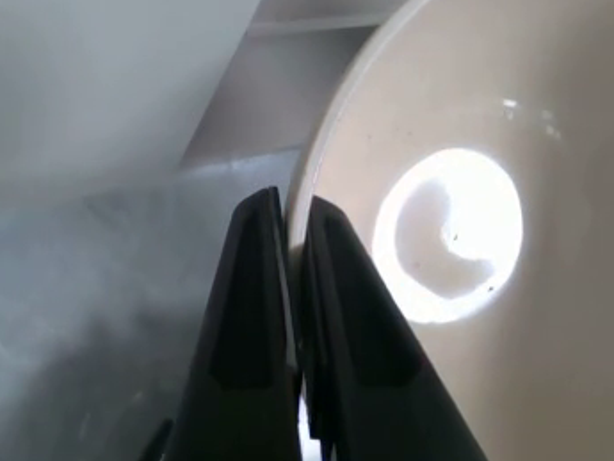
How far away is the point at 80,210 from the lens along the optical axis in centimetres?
73.4

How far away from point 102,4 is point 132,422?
0.564m

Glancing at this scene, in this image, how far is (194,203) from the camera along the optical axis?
0.804 meters

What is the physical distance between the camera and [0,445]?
0.648m

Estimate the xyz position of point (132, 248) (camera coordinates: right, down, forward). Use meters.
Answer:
(-0.234, 0.024, 0.757)

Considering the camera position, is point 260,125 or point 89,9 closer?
point 89,9

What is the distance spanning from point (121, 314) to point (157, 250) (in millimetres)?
98

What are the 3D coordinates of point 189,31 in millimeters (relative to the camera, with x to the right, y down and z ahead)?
(-76, -128, 369)

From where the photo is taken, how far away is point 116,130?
49.0 centimetres

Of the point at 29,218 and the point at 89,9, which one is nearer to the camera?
the point at 89,9

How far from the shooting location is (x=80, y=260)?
72.5cm

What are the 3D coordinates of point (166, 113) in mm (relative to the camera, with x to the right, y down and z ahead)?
(-120, -99, 484)

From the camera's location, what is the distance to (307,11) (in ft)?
1.394

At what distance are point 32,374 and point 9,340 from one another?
5.0cm

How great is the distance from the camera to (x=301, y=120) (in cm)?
73.2

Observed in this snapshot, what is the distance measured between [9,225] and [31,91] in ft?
1.226

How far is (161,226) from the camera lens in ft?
2.554

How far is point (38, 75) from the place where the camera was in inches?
14.26

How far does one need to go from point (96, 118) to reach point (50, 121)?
0.121 ft

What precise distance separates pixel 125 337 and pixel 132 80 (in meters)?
0.424
